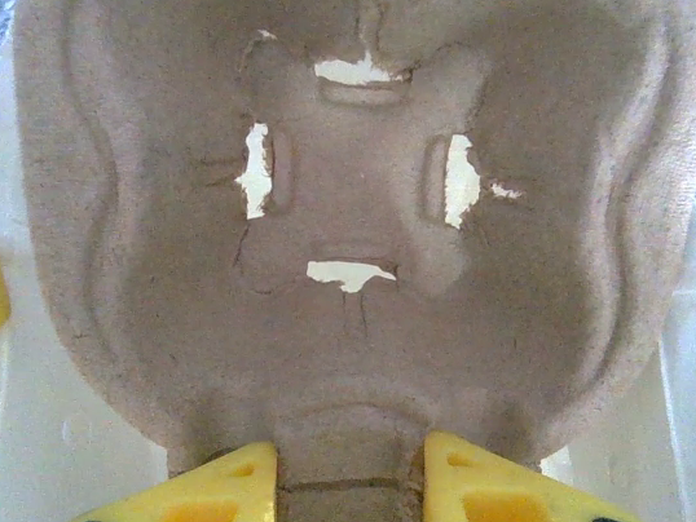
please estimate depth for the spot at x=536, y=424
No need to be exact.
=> 0.09m
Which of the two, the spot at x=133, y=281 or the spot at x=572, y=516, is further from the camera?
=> The spot at x=133, y=281
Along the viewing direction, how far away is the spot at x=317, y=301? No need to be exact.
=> 0.11m
